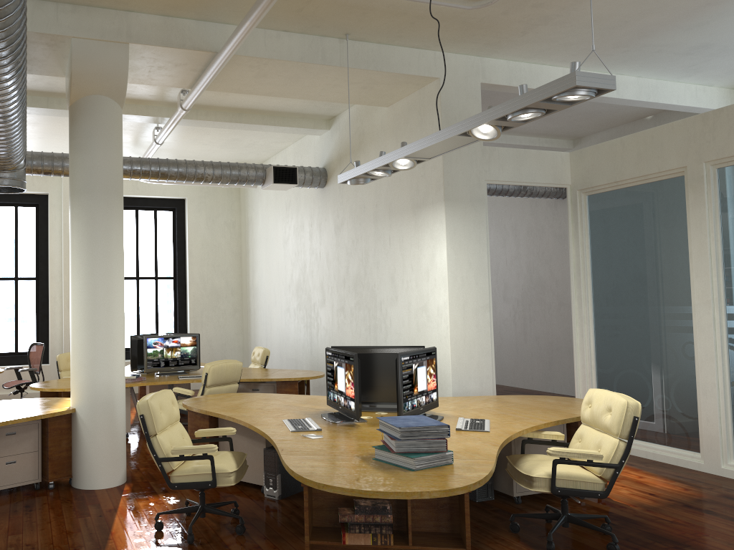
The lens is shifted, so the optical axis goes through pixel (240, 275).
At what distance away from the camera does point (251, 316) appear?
12861 millimetres

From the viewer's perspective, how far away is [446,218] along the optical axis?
22.7 feet

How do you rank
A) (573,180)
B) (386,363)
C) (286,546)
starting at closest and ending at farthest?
(286,546), (386,363), (573,180)

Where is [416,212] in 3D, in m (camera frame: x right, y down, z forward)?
(2.06, -0.73, 7.44)

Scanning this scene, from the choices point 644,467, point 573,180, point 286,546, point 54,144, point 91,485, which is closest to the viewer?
point 286,546

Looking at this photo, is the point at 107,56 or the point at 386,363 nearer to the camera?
the point at 386,363

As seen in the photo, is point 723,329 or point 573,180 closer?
point 723,329

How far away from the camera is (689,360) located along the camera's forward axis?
6256 millimetres

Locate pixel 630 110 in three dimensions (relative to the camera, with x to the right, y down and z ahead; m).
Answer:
(5.75, -2.42, 9.37)

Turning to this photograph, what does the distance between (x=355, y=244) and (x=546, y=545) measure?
5.15 meters

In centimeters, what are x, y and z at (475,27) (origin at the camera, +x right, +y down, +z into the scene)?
(238, -251, 643)

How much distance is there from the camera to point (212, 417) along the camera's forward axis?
599 cm

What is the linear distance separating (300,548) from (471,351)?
11.5ft

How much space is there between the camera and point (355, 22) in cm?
626

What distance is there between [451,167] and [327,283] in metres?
3.12

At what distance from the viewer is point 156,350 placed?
879 cm

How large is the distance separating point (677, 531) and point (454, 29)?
4.83 m

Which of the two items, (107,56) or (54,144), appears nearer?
(107,56)

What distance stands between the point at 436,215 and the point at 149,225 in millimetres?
15018

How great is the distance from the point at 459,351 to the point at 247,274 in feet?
21.8

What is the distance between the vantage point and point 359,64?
6686 mm

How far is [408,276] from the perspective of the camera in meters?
7.59

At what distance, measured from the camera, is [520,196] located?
10927 millimetres
